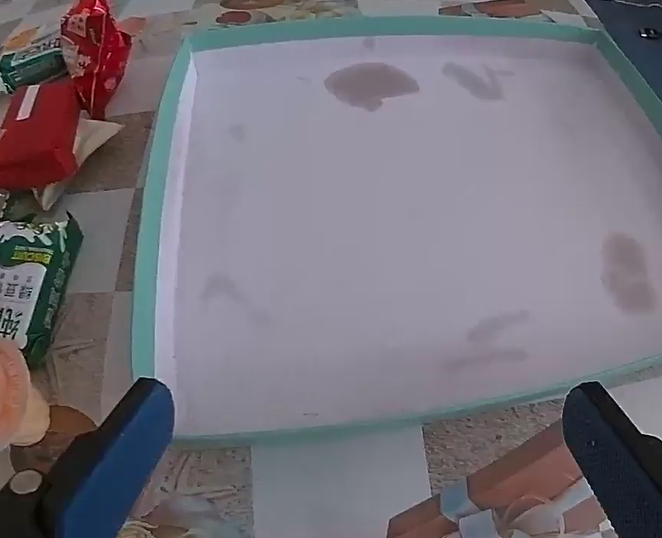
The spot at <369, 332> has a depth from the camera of 0.194 m.
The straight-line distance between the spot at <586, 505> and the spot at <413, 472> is 0.075 m.
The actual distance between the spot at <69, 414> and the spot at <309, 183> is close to 0.159 m.
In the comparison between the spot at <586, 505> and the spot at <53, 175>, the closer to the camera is the spot at <586, 505>.
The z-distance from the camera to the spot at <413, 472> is 0.166 m.
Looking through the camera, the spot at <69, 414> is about 0.176 m away.
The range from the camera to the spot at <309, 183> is 0.232 m.
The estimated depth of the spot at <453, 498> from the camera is 0.159 m.
